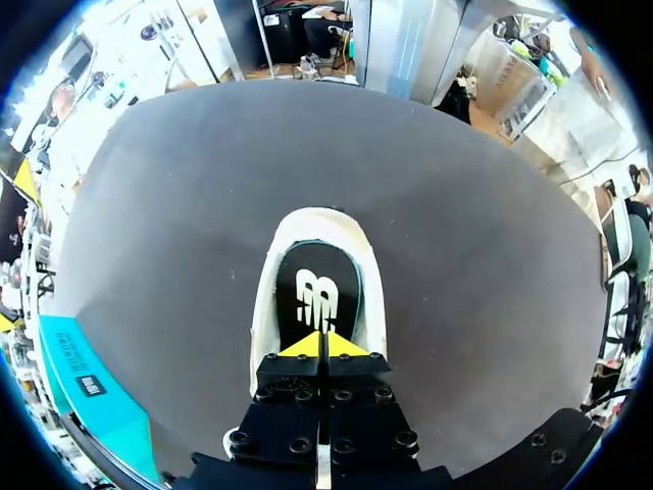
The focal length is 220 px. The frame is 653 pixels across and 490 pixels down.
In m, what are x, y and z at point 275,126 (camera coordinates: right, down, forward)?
(-0.072, -0.184, 0.277)

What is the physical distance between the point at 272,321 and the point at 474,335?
23.0 cm

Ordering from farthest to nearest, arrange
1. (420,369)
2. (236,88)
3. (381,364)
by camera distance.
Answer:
(236,88)
(420,369)
(381,364)

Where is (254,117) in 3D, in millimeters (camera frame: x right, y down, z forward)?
(-112, -211, 286)

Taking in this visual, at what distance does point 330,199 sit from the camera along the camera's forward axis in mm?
244

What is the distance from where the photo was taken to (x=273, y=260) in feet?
0.455

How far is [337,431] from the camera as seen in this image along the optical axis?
0.048 m

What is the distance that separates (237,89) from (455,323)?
0.525 m

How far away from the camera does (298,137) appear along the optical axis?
0.269 meters

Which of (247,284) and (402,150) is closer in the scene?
(247,284)

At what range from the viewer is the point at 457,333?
201mm

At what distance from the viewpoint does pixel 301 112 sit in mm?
281

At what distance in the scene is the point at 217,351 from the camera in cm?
21.2

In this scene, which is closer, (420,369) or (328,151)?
(420,369)

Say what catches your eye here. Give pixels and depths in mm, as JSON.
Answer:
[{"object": "white shoe", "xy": [372, 305], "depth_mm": 131}]

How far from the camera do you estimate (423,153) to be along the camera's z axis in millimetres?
254

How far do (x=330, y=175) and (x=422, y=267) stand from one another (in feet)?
0.505

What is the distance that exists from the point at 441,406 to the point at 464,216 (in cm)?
24.0
